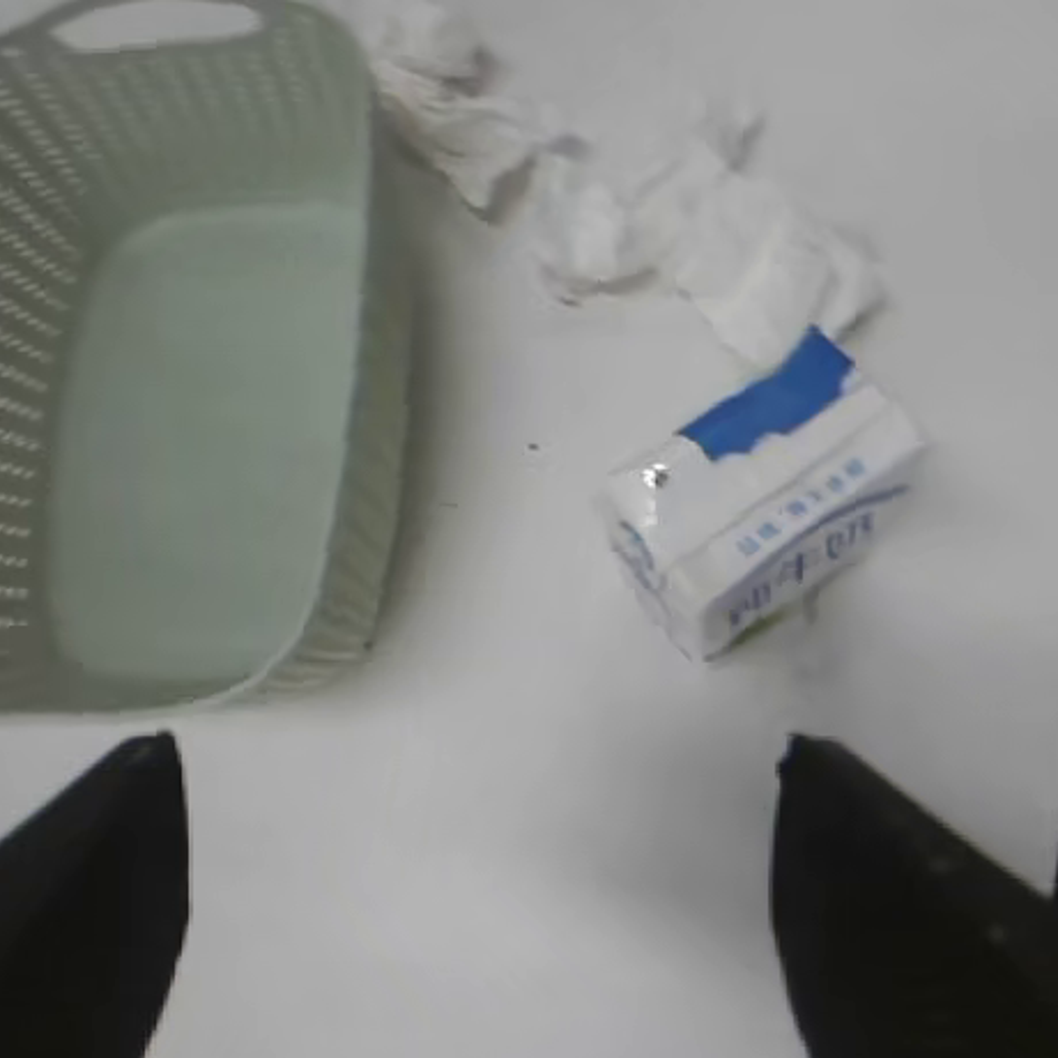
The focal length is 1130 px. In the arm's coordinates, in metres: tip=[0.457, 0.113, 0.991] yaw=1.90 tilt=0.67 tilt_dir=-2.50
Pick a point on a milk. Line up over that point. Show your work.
Milk: pixel (767, 518)
Where the gripper would land: (649, 836)
Error right in the picture ≈ 0.036 m
Error up in the picture ≈ 0.067 m
Picture right, in the arm's axes = (cos(yaw), sin(yaw)) = (cos(1.90), sin(1.90)) = (-0.323, 0.946)
Picture up, in the arm's axes = (-sin(yaw), cos(yaw)) = (-0.946, -0.323)
Move = error right × picture right + error up × picture up = 0.036 × (-0.323, 0.946) + 0.067 × (-0.946, -0.323) = (-0.075, 0.012) m
New position = tip + move = (0.457, 0.113) + (-0.075, 0.012) = (0.382, 0.125) m
Length of the move = √((-0.075)² + 0.012²) = 0.076 m
Already lined up (within 0.02 m)? 0.076 ≥ 0.02, so no
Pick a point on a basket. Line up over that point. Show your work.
Basket: pixel (104, 366)
Where the gripper would land: (649, 836)
Error right in the picture ≈ -0.191 m
Error up in the picture ≈ 0.165 m
Picture right, in the arm's axes = (cos(yaw), sin(yaw)) = (cos(1.90), sin(1.90)) = (-0.323, 0.946)
Picture up, in the arm's axes = (-sin(yaw), cos(yaw)) = (-0.946, -0.323)
Move = error right × picture right + error up × picture up = -0.191 × (-0.323, 0.946) + 0.165 × (-0.946, -0.323) = (-0.094, -0.234) m
New position = tip + move = (0.457, 0.113) + (-0.094, -0.234) = (0.363, -0.121) m
Length of the move = √((-0.094)² + (-0.234)²) = 0.252 m
Already lined up (within 0.02 m)? 0.252 ≥ 0.02, so no
